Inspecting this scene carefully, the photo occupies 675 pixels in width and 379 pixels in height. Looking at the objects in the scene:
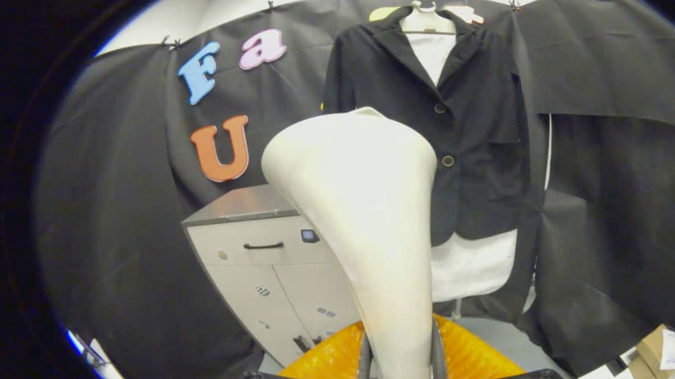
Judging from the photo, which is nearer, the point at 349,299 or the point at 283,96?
the point at 349,299

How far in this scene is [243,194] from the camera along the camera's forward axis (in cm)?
77.9

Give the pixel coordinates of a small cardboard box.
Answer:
(655, 355)

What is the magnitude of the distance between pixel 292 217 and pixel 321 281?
20.8 centimetres

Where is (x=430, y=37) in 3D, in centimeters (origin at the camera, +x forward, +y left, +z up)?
(43.3, -17.2, 41.2)

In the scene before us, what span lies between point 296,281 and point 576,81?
119.4 cm

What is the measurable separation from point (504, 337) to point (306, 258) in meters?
1.294

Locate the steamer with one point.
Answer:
[366,232]

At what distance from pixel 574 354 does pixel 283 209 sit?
1.442 meters

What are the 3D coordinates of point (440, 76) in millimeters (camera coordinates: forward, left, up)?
(436, -192, 283)

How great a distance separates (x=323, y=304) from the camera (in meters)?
0.621

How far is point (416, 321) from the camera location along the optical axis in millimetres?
98

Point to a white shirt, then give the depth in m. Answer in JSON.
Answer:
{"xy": [471, 267], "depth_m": 0.467}

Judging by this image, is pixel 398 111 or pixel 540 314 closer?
pixel 398 111

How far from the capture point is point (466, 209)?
46.3 cm

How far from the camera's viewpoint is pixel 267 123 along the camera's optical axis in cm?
93.3

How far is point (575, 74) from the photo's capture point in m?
0.467

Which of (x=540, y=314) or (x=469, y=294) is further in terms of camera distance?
(x=540, y=314)

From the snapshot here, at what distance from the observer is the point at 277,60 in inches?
33.70

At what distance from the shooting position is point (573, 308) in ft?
1.915

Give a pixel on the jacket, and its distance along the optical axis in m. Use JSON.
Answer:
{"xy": [471, 125], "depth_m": 0.445}
